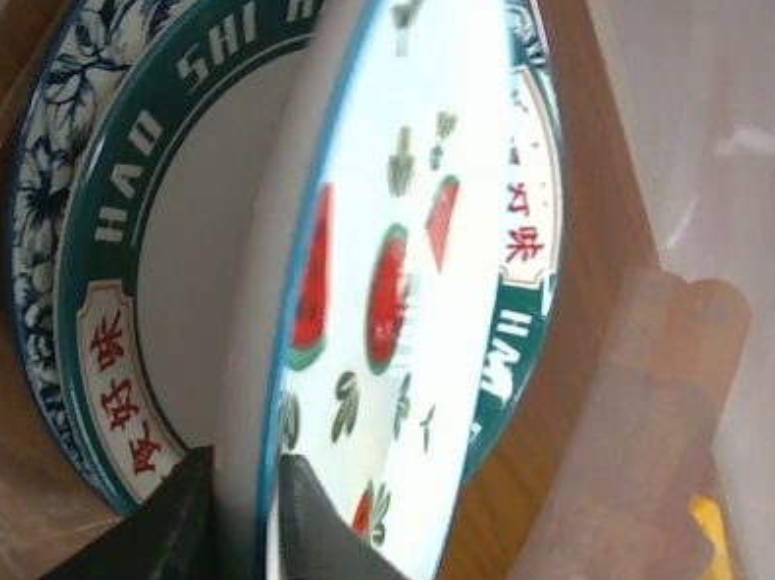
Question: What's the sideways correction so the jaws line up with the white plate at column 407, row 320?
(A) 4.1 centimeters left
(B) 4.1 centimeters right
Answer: (B)

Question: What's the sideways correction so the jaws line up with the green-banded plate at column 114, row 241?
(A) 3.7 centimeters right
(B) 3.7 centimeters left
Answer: (B)

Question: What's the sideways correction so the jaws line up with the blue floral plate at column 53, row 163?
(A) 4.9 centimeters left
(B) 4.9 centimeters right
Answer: (A)

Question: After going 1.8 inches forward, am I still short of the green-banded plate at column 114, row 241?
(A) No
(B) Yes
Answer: (B)

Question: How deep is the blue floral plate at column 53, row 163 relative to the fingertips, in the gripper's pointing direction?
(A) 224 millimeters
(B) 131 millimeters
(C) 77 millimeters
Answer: (C)

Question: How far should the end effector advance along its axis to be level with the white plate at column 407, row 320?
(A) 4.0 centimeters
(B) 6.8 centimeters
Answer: (B)

